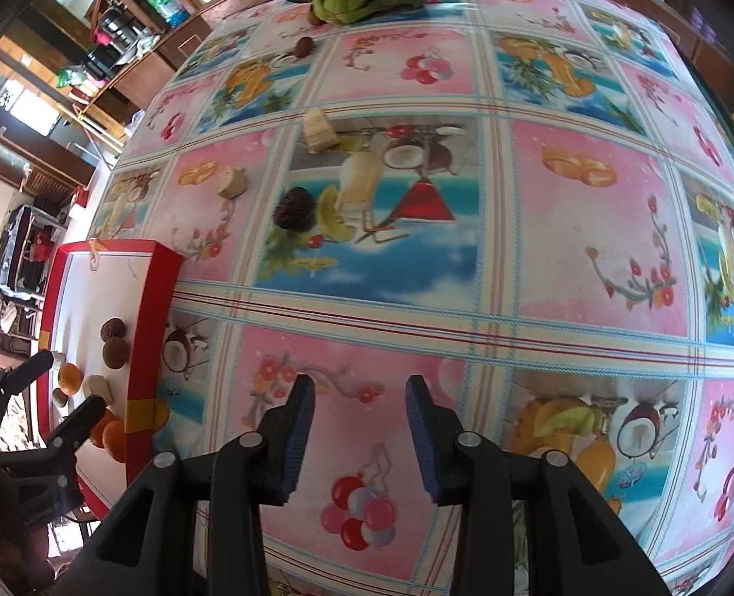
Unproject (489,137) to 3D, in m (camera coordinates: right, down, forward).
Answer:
(0.075, -0.098, 0.153)

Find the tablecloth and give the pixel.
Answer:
[581,248]

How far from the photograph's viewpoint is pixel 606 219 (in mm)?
125

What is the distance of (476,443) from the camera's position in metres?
0.07

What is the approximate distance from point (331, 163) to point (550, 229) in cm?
13.5

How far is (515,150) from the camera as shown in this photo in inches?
5.80

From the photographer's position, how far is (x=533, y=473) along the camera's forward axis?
6.5 cm

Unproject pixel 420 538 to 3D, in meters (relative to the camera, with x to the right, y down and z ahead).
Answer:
(0.028, 0.120, 0.112)

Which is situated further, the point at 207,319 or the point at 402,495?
the point at 207,319

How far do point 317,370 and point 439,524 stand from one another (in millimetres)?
102

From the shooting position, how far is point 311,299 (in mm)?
158

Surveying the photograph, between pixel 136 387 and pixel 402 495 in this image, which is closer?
pixel 402 495

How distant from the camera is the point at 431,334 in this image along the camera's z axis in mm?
138

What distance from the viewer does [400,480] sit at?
4.88 inches

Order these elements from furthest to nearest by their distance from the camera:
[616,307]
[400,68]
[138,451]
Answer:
[400,68], [138,451], [616,307]

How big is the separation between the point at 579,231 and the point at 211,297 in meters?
0.22

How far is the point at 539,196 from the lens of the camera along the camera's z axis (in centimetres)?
13.8

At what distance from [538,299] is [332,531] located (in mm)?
160
